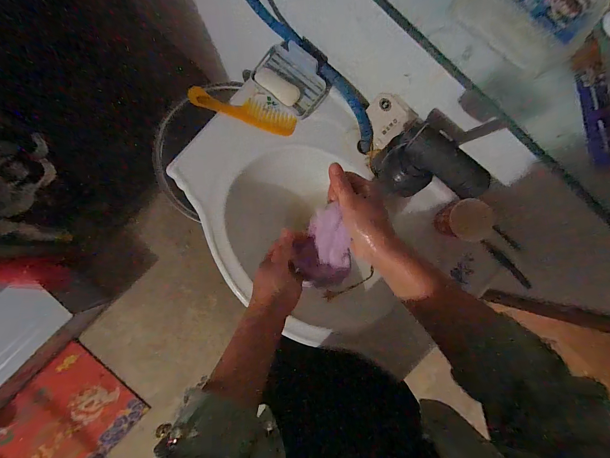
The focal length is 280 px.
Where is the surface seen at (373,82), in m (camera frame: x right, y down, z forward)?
(0.116, -0.247, 0.467)

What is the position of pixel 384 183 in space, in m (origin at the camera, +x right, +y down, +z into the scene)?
(0.096, -0.054, 0.334)

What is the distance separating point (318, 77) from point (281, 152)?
147 mm

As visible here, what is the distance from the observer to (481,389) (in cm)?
30.4

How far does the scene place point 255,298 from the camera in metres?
0.383

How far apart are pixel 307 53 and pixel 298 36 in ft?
0.102

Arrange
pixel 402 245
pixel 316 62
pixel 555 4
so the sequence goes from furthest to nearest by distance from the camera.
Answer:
1. pixel 402 245
2. pixel 316 62
3. pixel 555 4

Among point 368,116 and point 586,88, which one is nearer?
point 586,88

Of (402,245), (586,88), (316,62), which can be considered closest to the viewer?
(586,88)

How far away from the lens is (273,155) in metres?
0.538

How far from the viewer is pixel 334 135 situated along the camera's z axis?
0.529m

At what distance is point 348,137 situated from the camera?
1.721 feet

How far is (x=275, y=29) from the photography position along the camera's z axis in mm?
493

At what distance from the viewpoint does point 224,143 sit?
0.522 m

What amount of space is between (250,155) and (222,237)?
16.5 centimetres

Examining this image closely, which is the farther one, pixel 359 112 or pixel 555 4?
pixel 359 112

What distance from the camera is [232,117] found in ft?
1.716

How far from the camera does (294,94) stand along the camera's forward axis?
1.686 feet

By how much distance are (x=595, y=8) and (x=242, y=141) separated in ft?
1.528

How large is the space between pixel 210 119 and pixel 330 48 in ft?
0.817

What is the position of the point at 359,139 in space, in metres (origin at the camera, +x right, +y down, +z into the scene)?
(0.102, -0.168, 0.521)

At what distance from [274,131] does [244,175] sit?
0.330 ft

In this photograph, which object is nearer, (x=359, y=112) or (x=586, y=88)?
(x=586, y=88)
